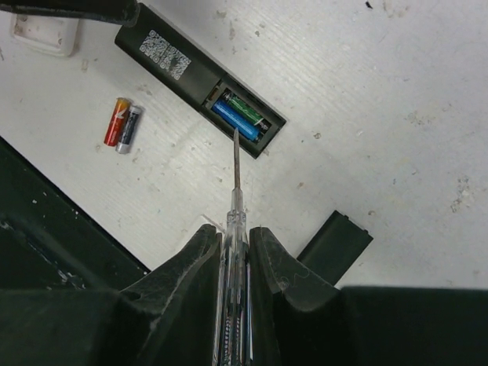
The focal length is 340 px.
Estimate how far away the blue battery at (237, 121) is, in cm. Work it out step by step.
Real span ≈ 4.3 cm
Endpoints: (215, 103), (256, 137)
Span in pixels = √((256 − 215)² + (137 − 103)²) = 53 px
Depth = focal length × real span / span in pixels = 340 × 4.3 / 53 = 27.6 cm
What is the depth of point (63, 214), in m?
0.33
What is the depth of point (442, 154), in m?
0.26
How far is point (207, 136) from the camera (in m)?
0.29
